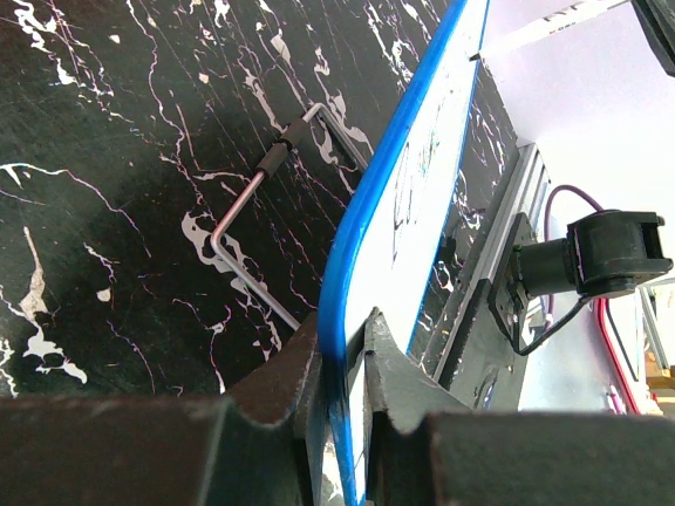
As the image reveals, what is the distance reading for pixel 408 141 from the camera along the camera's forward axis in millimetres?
130

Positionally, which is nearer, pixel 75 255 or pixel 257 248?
pixel 75 255

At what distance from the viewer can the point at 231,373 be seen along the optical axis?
0.232 m

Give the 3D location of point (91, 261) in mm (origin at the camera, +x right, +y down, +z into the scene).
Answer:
(-103, 4, 193)

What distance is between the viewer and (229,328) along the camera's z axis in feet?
0.775

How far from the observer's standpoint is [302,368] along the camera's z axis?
9.6 cm

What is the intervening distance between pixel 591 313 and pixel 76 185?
84.0cm

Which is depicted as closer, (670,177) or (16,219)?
(16,219)

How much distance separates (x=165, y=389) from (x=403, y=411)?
0.162 meters

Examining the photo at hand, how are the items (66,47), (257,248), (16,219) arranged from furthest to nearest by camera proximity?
(257,248) > (66,47) > (16,219)

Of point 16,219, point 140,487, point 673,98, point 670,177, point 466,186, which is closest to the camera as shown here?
point 140,487

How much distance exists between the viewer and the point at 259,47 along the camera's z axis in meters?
0.301

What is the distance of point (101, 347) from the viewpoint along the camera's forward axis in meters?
0.188

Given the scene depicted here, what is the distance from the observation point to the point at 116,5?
9.01 inches

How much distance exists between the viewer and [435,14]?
0.548m

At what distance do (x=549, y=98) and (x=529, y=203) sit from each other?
18.0cm

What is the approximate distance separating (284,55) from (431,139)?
0.592 feet

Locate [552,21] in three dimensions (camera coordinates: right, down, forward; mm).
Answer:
(122, -131, 257)

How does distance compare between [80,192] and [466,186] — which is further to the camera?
[466,186]

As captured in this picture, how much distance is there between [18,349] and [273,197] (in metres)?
0.154

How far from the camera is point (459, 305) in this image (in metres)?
0.440

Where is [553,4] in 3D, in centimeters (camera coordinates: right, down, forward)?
(29.9, -34.5, 62.9)

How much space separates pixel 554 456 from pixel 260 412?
5.1 cm
